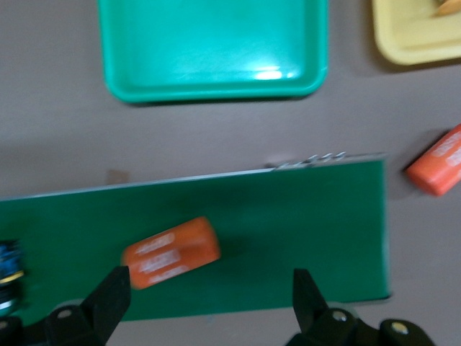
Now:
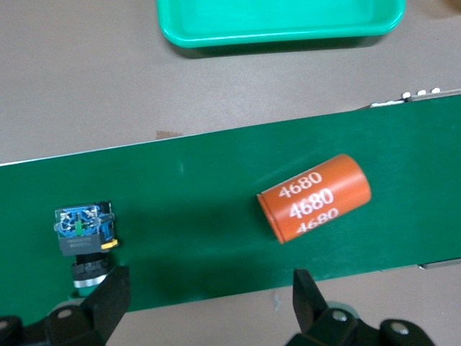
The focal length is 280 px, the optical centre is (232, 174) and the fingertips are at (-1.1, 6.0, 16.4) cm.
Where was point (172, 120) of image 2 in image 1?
[121, 160]
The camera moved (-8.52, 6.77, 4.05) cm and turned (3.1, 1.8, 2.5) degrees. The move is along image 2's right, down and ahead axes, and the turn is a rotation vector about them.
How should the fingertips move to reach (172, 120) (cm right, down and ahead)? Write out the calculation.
Same point in image 1: (121, 160)
Lens distortion: small
With the camera's turn undone = (121, 160) rotated by (-3.1, -1.8, -2.5) degrees = (111, 180)
Shift in x = 111 − 172 = -61 px
Pixels from centre = 111 − 232 = -121 px
Depth = (focal length × move right − pixels from centre × move ahead) / shift = (280 × (-8.52) − (-121) × 4.05) / (-61) = (-2385.6 − (-490.05)) / (-61) = -1895.55 / (-61) = 31.1 cm
Right of the camera = (x − centre x) × depth / focal length = (172 − 232) × 31.1 / 280 = -6.7 cm
Down from the camera = (y − centre y) × depth / focal length = (120 − 174) × 31.1 / 280 = -6.0 cm
Offset = (right, down, depth) − fingertips = (-6.7, -6.0, 31.1) − (-1.1, 6.0, 16.4) = (-5.6, -12.0, 14.7) cm
If I closed now, would that point be between the fingertips? no
